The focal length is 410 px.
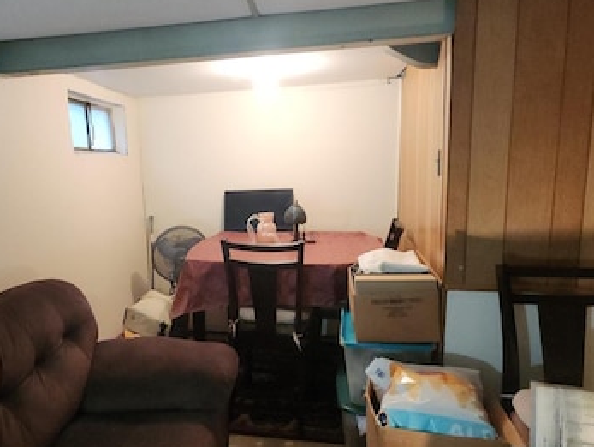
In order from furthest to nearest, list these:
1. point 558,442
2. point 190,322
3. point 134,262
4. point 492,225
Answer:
1. point 134,262
2. point 190,322
3. point 492,225
4. point 558,442

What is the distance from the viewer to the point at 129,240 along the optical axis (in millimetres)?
3209

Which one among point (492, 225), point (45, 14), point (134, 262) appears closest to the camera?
point (45, 14)

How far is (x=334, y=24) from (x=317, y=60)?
3.27ft

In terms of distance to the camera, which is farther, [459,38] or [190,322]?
[190,322]

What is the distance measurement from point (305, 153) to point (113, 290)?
1.92 m

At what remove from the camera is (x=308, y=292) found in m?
2.41

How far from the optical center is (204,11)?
1600mm

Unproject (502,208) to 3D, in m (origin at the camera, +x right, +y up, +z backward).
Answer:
(0.79, 0.05, -1.78)

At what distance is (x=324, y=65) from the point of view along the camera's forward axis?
2.83 metres

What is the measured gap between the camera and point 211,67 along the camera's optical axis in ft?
8.56

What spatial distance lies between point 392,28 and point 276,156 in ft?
6.44

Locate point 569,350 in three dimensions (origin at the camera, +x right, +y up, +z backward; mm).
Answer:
(1007, -492, -1697)

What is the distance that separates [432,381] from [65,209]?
2111 millimetres

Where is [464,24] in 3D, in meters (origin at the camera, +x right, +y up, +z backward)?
(0.61, 0.74, -1.72)

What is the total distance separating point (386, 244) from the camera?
300 cm

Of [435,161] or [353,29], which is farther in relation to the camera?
[435,161]

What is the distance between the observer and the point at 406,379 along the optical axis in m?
1.52

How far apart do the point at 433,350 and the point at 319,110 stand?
2.25m

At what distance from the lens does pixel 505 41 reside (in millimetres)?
1720

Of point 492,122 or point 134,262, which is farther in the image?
point 134,262

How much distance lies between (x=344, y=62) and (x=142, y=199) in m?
2.04

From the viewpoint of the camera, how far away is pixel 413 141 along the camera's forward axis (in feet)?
8.93
